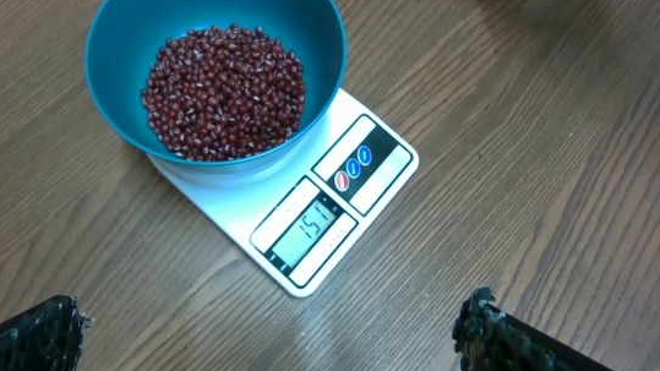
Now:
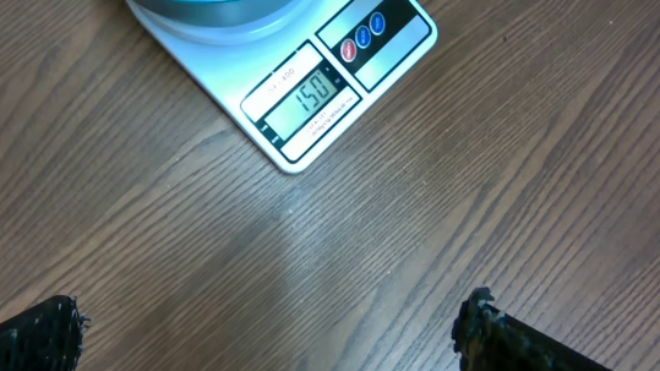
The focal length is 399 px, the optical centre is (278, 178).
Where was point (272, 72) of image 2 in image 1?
[276, 207]
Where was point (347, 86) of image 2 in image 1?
[343, 212]
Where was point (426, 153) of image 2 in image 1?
[425, 267]
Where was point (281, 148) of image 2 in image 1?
[289, 275]
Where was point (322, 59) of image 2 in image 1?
[319, 191]
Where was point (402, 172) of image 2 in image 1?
[404, 286]
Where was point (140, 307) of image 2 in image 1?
out of view
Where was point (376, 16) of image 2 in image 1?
[363, 149]
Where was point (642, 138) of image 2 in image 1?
[625, 236]
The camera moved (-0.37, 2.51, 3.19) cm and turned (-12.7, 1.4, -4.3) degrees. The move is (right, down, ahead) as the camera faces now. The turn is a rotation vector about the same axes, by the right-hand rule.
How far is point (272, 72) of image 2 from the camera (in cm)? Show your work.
In image 1: (276, 207)
Lens distortion: small
Corrected for the turn = (276, 207) rotated by (12.7, -1.4, 4.3) degrees = (267, 118)
Shift in y = 118 - 72 = 46 px
Pixels from centre = 118 - 178 = -60 px
Depth = (focal length × move down - pixels from centre × move ahead) / shift = (399 × 2.51 - (-60) × 3.19) / 46 = (1001.49 - (-191.4)) / 46 = 1192.89 / 46 = 25.9 cm
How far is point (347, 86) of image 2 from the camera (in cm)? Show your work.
In image 1: (343, 212)
Lens distortion: small
Corrected for the turn = (343, 212) rotated by (12.7, -1.4, 4.3) degrees = (334, 128)
Shift in y = 128 - 86 = 42 px
Pixels from centre = 128 - 178 = -50 px
Depth = (focal length × move down - pixels from centre × move ahead) / shift = (399 × 2.51 - (-50) × 3.19) / 42 = (1001.49 - (-159.5)) / 42 = 1160.99 / 42 = 27.6 cm
